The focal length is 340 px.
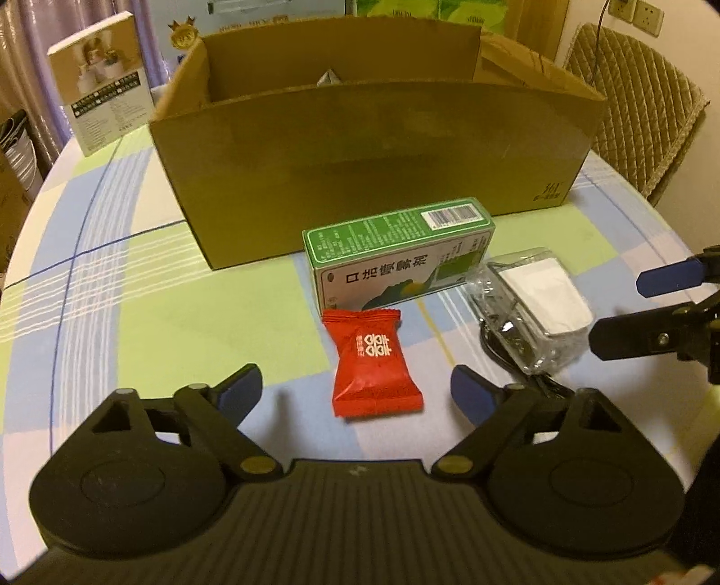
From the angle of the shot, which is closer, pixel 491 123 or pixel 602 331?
pixel 602 331

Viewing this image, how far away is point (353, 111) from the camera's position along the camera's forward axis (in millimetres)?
164

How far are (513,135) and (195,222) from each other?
22.5 centimetres

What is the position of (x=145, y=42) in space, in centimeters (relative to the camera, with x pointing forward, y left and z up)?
(30.1, 29.8, 34.4)

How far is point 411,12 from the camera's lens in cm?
37.3

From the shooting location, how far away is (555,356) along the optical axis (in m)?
0.16

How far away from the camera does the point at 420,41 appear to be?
1.014ft

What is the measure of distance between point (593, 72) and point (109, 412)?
1.06m

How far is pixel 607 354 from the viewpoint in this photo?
11.4 cm

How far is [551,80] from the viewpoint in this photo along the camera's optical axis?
23.8cm

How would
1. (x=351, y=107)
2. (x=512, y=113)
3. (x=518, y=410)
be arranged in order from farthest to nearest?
1. (x=512, y=113)
2. (x=351, y=107)
3. (x=518, y=410)

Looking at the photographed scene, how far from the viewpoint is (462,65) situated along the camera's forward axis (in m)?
0.34

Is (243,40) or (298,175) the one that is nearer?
(298,175)

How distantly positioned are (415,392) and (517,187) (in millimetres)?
193

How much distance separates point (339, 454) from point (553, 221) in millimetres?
277

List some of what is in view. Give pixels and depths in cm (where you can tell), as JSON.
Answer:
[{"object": "black cable", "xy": [501, 355]}, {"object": "large open cardboard box", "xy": [373, 148], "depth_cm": 18.8}, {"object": "red snack packet", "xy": [375, 362], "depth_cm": 17.2}, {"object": "small white product box", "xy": [101, 76]}]

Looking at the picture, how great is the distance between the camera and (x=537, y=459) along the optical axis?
2.21 inches

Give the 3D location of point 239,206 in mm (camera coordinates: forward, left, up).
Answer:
(196, 74, 50)
